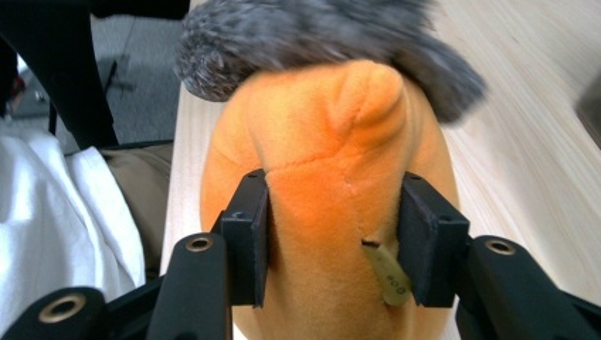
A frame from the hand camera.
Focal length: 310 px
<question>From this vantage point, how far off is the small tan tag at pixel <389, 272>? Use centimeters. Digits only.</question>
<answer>8.4</answer>
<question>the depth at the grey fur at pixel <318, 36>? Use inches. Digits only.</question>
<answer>3.3</answer>
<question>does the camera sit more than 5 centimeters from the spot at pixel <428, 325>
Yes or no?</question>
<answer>yes</answer>
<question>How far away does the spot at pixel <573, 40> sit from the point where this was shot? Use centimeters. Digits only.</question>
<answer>32.9</answer>
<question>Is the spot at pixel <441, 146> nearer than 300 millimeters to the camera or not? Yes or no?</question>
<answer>yes</answer>
